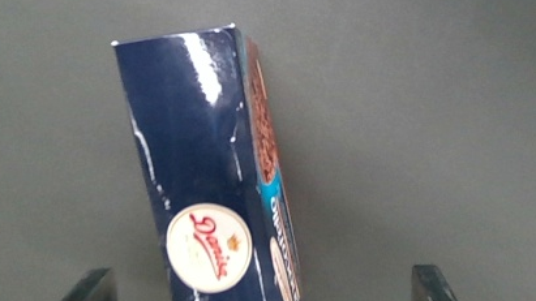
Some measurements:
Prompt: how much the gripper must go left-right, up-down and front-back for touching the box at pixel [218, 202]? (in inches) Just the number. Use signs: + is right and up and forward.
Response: [-0.6, +0.7, +0.5]

